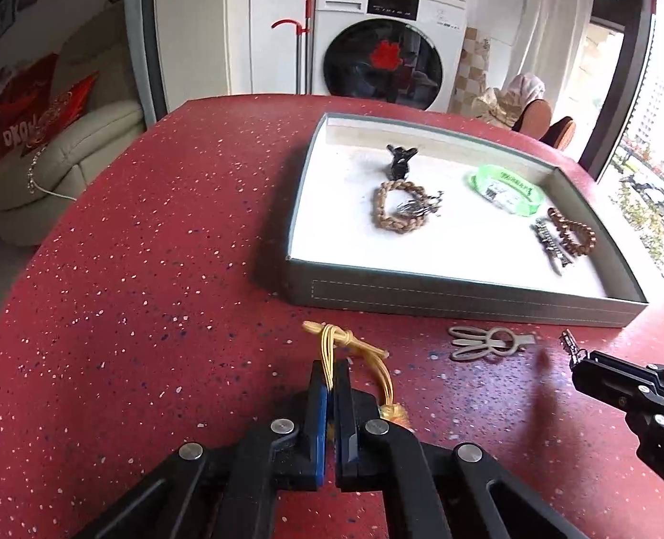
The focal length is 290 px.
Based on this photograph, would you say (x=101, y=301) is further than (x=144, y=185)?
No

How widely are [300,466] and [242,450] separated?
0.63 inches

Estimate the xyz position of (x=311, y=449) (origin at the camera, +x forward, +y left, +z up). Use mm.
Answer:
(69, 6, -49)

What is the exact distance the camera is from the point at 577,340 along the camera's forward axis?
154 millimetres

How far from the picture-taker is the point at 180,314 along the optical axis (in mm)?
153

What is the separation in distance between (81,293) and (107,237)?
59mm

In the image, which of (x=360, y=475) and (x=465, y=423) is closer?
(x=360, y=475)

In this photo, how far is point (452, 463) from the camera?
0.062 metres

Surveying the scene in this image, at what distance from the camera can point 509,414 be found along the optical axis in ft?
0.401

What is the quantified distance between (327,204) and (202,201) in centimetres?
10.4

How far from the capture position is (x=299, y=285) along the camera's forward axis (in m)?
0.145

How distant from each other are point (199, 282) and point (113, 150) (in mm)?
1017

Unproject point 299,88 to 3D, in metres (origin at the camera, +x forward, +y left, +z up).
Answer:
(0.925, 0.117, 0.666)

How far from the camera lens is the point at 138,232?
198 mm

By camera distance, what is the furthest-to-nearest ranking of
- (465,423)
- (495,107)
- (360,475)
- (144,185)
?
1. (495,107)
2. (144,185)
3. (465,423)
4. (360,475)

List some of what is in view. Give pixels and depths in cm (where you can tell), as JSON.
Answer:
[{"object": "yellow hair tie", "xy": [353, 347]}, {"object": "worktop", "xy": [138, 276], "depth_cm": 16.9}]

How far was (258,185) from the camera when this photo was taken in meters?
0.238

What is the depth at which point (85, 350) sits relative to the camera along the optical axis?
12.9 centimetres
